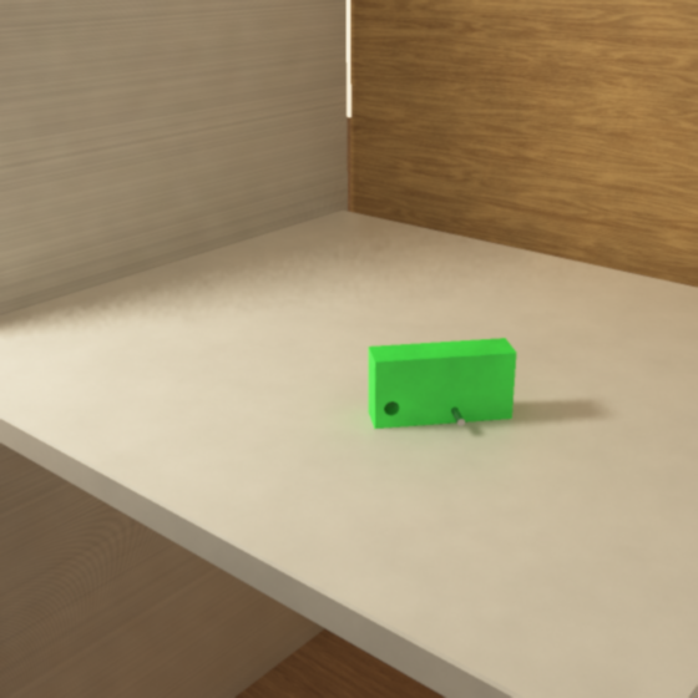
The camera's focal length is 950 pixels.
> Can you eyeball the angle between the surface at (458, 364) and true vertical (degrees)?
0
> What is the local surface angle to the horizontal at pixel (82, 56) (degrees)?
90
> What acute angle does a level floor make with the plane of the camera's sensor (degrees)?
67
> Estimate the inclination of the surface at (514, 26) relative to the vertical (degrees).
0
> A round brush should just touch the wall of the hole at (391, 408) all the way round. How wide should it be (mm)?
13
